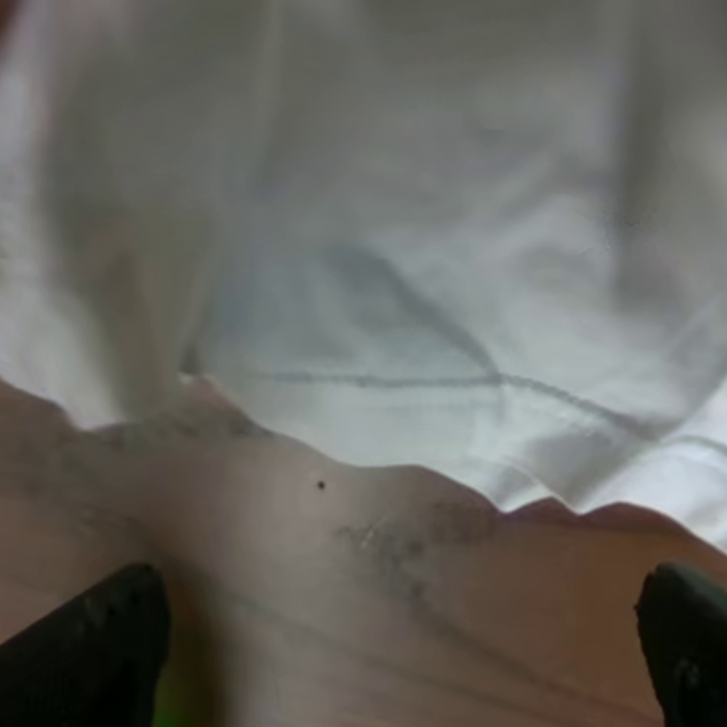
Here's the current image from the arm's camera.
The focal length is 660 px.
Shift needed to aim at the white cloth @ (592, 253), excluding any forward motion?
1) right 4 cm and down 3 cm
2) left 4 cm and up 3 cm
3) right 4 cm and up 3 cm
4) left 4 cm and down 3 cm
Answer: 3)
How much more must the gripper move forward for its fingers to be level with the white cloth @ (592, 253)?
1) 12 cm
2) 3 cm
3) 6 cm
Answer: 3)
